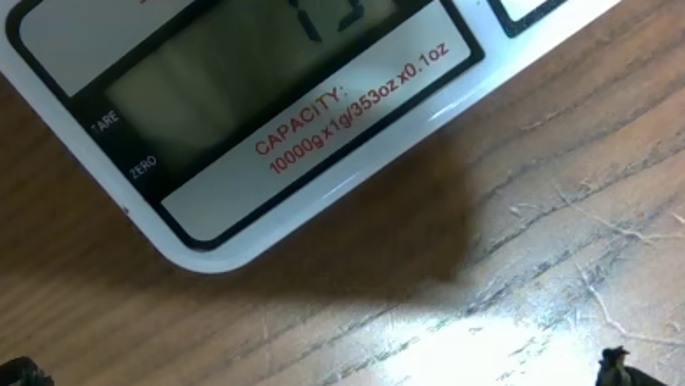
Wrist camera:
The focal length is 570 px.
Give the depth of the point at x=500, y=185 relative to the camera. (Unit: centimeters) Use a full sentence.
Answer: Seen from the camera, the point at x=500, y=185 lies at a depth of 12.7 cm.
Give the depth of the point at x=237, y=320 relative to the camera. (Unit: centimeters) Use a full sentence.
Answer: Seen from the camera, the point at x=237, y=320 lies at a depth of 13.2 cm.
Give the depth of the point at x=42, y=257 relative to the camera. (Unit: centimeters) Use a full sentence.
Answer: Seen from the camera, the point at x=42, y=257 lies at a depth of 12.7 cm.
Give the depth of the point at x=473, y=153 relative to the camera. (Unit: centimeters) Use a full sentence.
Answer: Seen from the camera, the point at x=473, y=153 lies at a depth of 12.6 cm.
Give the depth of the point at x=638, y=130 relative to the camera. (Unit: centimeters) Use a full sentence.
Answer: Seen from the camera, the point at x=638, y=130 lies at a depth of 12.6 cm.
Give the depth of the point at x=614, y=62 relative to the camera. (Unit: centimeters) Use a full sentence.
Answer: Seen from the camera, the point at x=614, y=62 lies at a depth of 12.3 cm.
